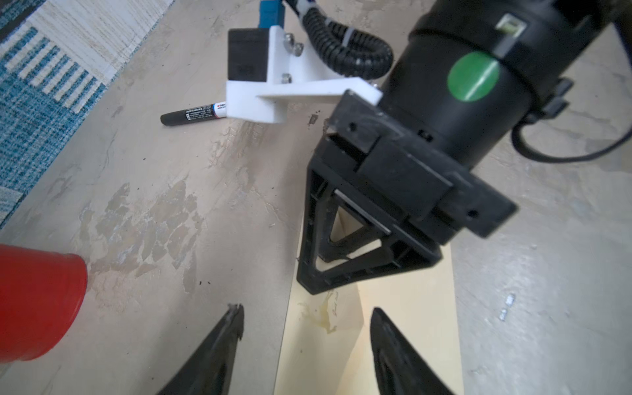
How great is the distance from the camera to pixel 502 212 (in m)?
0.070

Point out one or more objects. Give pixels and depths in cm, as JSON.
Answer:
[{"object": "envelope", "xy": [410, 325], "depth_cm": 14.0}]

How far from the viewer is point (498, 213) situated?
0.229 feet

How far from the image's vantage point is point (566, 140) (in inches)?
6.25

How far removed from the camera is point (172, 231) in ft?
0.722

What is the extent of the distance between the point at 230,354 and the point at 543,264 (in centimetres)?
18.2

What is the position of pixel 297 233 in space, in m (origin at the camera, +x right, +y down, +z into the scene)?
(-0.007, 0.033, 0.185)

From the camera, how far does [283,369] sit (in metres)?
0.149

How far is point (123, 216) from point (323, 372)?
25.1 cm

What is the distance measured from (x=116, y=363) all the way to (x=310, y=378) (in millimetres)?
166

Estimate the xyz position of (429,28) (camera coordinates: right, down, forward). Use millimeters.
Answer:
(47, -58, 84)

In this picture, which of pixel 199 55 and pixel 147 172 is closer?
pixel 147 172

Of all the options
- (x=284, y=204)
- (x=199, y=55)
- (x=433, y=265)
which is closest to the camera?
(x=433, y=265)

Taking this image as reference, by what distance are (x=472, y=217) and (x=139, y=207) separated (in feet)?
0.968

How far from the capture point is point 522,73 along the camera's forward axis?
0.073 meters

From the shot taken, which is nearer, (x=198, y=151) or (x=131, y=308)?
(x=131, y=308)

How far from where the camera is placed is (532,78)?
7.3cm

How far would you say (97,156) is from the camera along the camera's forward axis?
1.003ft
